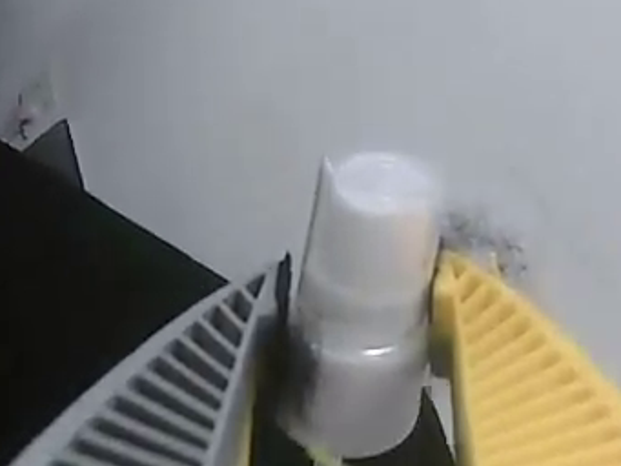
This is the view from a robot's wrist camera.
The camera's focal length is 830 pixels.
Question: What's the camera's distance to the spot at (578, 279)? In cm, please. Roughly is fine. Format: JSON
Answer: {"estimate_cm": 83}

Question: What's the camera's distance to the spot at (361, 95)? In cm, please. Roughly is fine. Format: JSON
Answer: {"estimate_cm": 103}

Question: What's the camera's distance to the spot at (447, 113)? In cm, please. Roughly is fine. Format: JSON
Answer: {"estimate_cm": 96}

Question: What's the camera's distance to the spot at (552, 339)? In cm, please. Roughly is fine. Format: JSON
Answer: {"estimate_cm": 11}

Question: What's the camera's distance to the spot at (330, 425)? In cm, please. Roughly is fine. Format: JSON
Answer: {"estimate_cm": 13}

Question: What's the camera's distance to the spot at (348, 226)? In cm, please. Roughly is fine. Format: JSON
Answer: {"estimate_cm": 12}

